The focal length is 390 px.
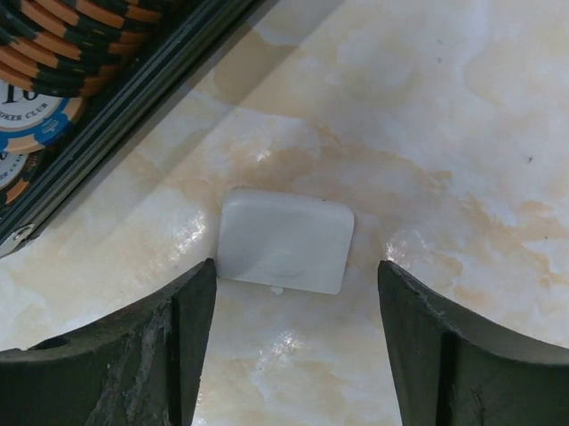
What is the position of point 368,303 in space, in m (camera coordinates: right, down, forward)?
(0.034, 0.037, 0.155)

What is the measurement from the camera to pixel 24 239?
132 millimetres

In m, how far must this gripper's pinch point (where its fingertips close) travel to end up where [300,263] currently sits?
0.003

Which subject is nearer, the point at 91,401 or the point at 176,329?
the point at 91,401

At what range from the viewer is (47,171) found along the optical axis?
0.368 feet

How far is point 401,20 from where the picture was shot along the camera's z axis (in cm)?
13.2

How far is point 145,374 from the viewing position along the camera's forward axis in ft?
0.270

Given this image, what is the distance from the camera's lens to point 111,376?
68mm

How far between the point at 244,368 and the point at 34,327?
0.288 feet

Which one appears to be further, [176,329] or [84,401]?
[176,329]

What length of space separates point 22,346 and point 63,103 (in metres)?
0.110

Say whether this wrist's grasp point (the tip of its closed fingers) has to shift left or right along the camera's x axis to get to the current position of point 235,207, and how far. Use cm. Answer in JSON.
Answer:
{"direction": "left", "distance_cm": 2.3}

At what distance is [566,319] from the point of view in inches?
6.04

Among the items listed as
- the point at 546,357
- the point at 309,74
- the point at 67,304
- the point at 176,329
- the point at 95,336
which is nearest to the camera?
the point at 546,357

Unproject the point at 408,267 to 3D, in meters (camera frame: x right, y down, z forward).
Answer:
(0.050, 0.022, 0.151)

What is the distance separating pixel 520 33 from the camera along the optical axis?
131 millimetres

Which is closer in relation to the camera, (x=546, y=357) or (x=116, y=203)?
(x=546, y=357)

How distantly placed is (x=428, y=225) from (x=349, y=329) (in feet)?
0.175

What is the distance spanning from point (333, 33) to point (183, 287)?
9.9cm

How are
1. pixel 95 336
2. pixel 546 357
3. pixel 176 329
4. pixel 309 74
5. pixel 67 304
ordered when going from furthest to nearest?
pixel 67 304
pixel 309 74
pixel 176 329
pixel 95 336
pixel 546 357

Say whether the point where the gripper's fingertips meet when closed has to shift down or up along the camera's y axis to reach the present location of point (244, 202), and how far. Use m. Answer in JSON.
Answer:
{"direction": "up", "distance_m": 0.025}

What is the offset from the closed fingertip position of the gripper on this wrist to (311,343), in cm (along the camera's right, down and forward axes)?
(0.7, 3.3, 1.1)

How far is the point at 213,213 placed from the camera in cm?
14.9

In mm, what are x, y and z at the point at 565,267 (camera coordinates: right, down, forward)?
(115, 22, 149)

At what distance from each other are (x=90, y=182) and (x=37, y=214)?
2.9 centimetres

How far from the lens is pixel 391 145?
14.1 cm
